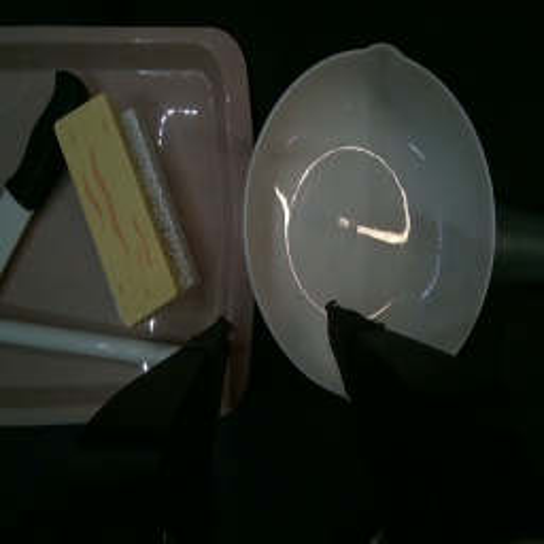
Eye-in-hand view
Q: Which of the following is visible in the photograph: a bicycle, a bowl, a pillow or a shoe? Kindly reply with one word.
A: Bowl
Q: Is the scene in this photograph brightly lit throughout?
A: No, the scene is mostly dark.
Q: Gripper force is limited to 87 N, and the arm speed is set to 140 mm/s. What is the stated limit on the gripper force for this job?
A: 87 N
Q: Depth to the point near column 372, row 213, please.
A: 183 mm.
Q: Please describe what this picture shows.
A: In a dimly lit scene, two dark gripper fingers extend over a translucent whitish bowl and a pinkish tray that holds a yellow block-like object with orange markings, a black-handled item and a white rod.
